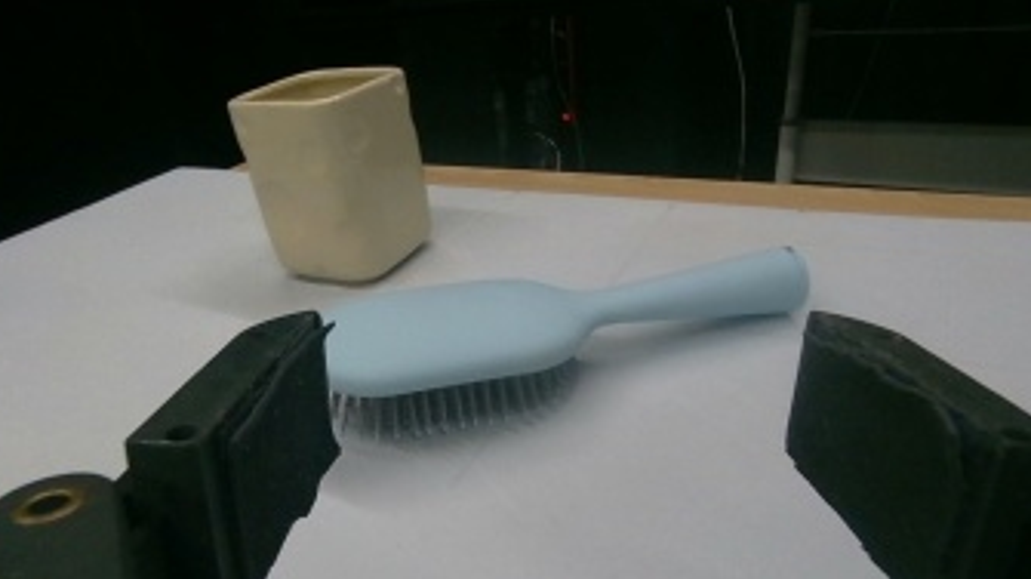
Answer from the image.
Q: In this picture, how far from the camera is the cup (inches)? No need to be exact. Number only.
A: 13
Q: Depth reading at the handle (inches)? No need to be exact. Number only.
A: 12
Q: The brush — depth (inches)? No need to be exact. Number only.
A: 10
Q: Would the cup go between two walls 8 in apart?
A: yes
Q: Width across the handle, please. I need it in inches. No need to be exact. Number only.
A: 1
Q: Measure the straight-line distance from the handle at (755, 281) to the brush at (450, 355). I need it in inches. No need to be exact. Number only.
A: 6
